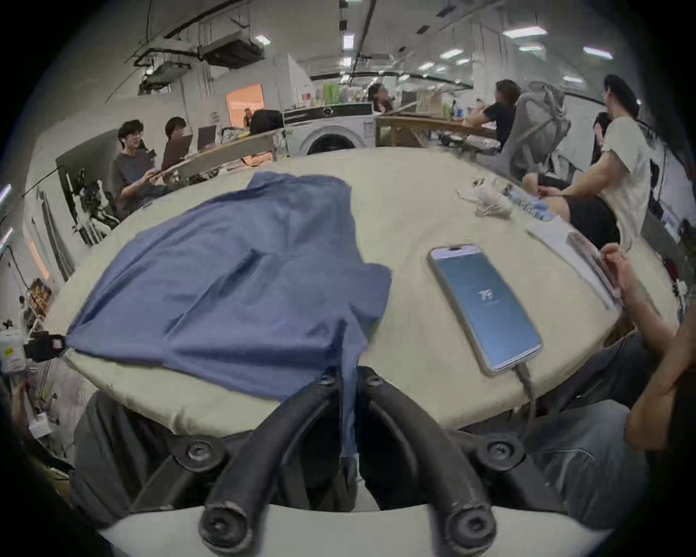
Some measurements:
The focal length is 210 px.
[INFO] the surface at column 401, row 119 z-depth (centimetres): 104
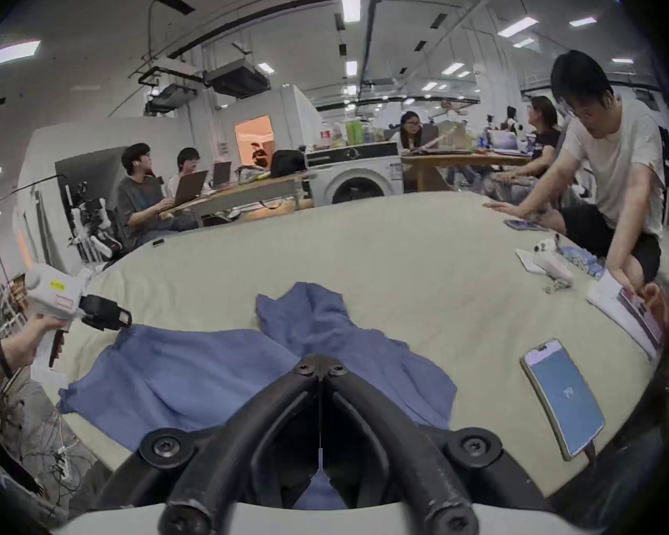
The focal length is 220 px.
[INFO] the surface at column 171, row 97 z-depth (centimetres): 336
